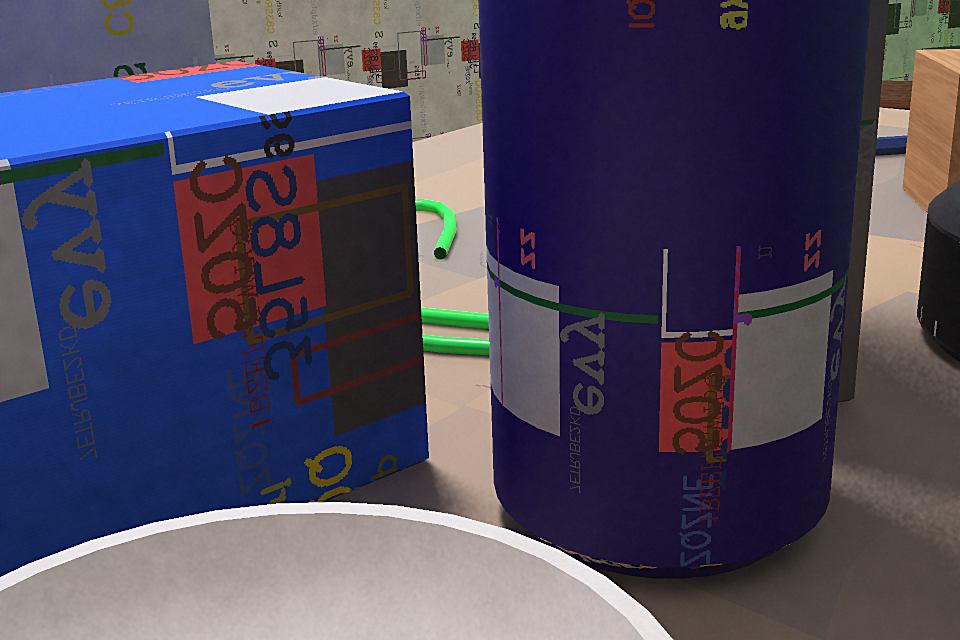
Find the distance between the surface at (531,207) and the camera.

0.180m

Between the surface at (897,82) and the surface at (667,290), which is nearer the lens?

the surface at (667,290)

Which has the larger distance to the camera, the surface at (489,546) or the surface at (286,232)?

the surface at (286,232)

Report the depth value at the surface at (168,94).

0.219m

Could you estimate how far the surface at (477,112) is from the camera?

3.425m

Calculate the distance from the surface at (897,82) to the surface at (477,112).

1.749m

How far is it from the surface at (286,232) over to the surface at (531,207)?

0.048m

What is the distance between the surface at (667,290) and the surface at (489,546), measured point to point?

0.046m

